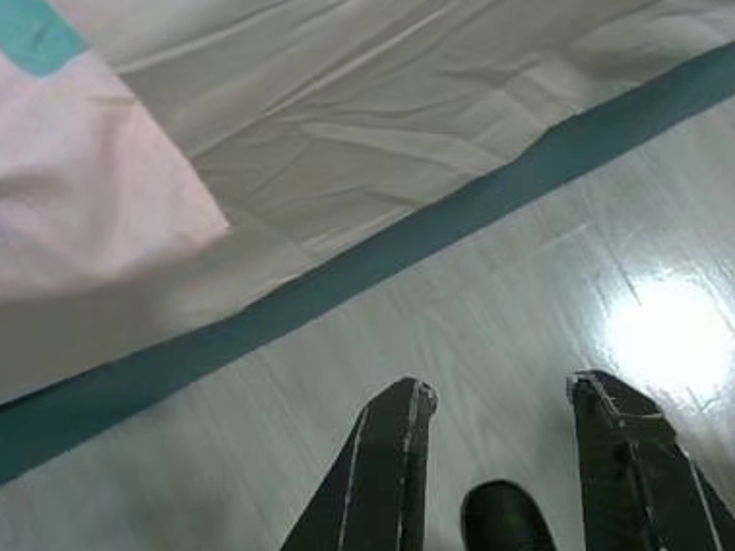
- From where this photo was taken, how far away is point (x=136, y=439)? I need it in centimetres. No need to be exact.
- 73 centimetres
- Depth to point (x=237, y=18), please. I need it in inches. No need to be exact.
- 13 inches
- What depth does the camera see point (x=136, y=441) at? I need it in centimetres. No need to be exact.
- 73 centimetres
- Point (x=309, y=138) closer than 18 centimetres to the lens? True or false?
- false
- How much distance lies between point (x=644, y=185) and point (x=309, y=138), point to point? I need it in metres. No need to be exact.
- 0.41 metres
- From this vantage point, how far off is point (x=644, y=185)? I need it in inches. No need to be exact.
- 27 inches
